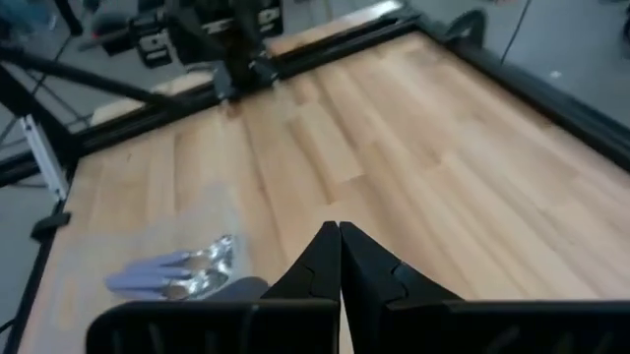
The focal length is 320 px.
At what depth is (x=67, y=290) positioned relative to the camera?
41.3 centimetres

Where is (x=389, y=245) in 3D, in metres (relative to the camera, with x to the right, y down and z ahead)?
(0.086, 0.074, 0.358)

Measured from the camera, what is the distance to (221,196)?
466mm

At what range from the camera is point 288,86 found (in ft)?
2.051

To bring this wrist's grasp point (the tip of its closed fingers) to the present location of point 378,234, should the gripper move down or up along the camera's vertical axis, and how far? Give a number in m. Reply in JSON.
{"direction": "down", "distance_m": 0.046}

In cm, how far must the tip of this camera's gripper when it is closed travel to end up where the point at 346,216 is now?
29.0

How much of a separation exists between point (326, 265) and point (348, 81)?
56.0 cm

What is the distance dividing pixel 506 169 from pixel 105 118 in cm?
71.6

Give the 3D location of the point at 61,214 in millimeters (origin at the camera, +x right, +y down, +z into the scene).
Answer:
(-402, 57, 507)

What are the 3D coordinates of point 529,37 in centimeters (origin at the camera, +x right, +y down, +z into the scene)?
(136.9, -89.5, 200.0)

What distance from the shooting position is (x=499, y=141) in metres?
0.422

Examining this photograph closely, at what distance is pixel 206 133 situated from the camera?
0.579 metres

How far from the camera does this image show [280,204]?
0.432 meters

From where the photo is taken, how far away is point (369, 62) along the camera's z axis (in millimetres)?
619

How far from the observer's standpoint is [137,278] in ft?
1.249

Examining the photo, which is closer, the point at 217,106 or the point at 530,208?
the point at 530,208

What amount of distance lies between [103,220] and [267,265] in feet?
0.954

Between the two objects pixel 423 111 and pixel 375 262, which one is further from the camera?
pixel 423 111

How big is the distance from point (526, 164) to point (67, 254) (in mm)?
631

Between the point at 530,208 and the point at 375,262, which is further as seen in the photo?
the point at 530,208

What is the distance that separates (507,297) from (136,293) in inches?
15.81

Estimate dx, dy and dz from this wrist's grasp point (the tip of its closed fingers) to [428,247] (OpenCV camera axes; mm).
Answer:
(116, 56, 237)

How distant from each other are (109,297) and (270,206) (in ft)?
0.743

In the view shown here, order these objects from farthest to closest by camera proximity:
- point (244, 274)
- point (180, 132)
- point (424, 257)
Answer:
point (180, 132) → point (244, 274) → point (424, 257)

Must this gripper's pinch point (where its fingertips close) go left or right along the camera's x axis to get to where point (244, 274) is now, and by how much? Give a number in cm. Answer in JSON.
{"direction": "left", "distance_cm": 9.0}

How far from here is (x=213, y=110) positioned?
62.5cm

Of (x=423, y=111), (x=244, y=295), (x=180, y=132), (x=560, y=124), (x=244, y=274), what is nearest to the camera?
(x=244, y=295)
